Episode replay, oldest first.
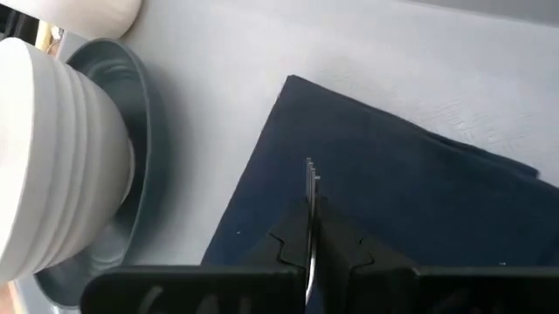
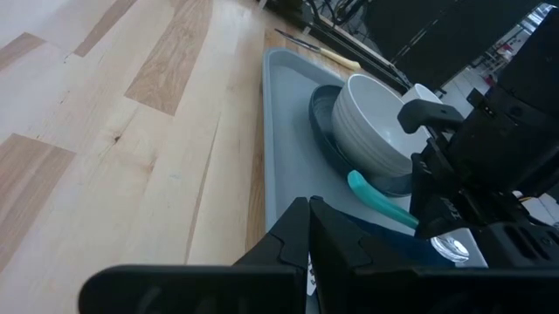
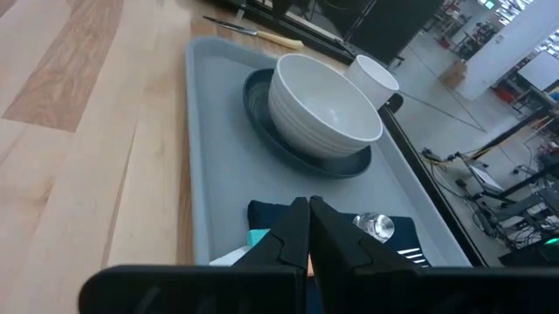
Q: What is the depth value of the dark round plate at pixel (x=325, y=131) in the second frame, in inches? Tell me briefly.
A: Maybe 15 in.
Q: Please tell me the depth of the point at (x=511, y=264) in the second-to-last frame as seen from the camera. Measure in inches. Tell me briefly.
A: Somewhere near 6 in.
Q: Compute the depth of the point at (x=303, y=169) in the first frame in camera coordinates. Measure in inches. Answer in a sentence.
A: It's roughly 5 in from the lens.
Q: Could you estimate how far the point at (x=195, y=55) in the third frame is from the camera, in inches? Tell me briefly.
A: Estimated at 14 in.
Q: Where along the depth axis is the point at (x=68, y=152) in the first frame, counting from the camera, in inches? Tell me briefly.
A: Maybe 6 in.
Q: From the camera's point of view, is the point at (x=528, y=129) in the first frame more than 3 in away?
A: yes
